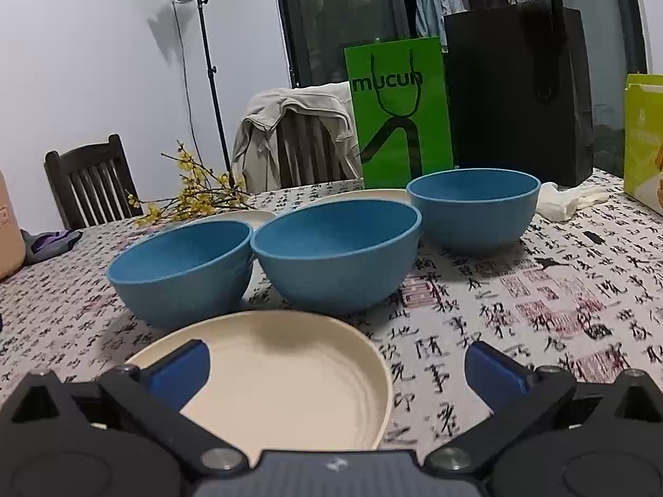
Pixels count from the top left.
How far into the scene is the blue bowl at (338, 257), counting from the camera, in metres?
0.278

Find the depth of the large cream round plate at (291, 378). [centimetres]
27.1

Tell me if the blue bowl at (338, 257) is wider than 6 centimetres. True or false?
true

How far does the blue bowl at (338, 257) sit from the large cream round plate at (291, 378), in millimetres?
94

